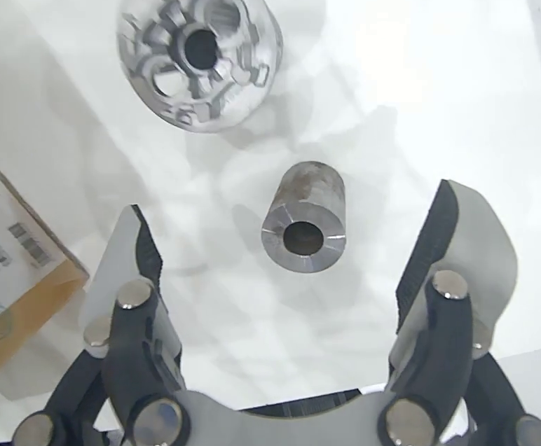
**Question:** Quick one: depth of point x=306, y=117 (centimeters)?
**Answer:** 17.2 centimeters.

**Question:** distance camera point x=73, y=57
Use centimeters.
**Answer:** 18.2 centimeters.

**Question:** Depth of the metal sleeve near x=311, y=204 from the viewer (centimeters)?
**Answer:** 14.3 centimeters.

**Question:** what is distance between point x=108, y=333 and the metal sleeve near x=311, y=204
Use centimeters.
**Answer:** 8.7 centimeters.

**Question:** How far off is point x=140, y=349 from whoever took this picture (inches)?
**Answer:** 3.0 inches.

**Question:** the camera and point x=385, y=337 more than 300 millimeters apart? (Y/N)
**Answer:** N.

